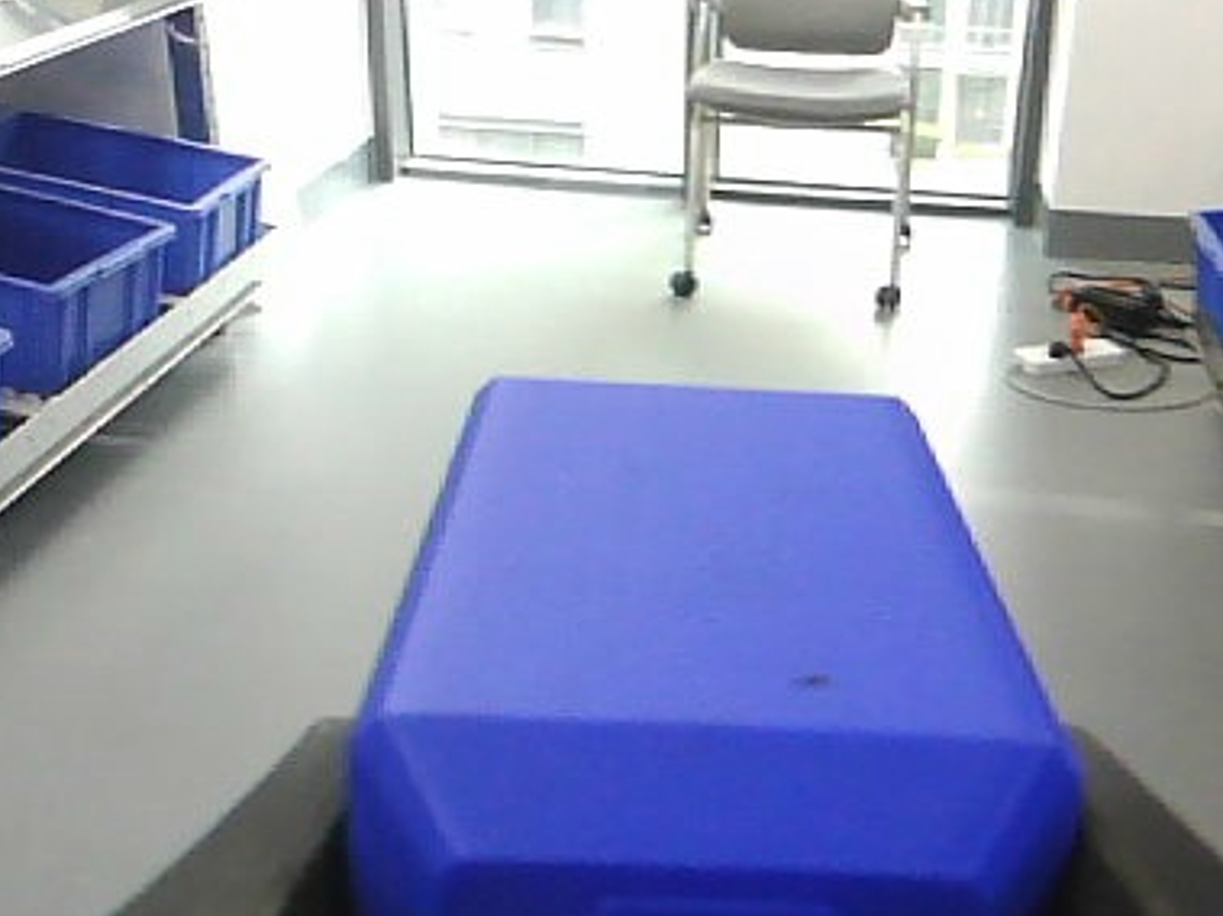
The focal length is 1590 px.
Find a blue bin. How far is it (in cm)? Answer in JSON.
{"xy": [714, 766], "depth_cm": 9.7}
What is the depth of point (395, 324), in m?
3.17
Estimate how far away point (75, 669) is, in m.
2.00
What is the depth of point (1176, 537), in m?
2.40
